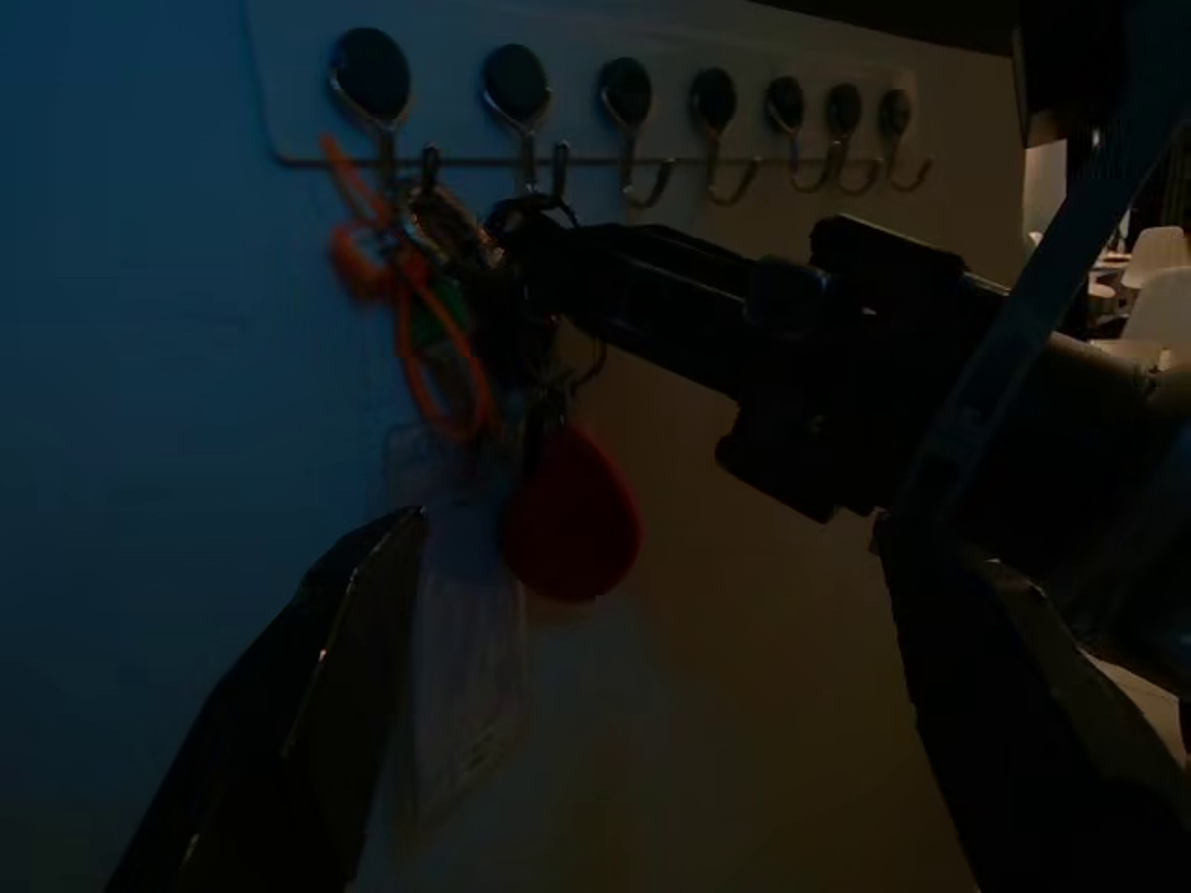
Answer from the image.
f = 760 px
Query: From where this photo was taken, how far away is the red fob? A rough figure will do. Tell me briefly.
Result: Somewhere near 194 millimetres.
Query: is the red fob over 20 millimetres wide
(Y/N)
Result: Y
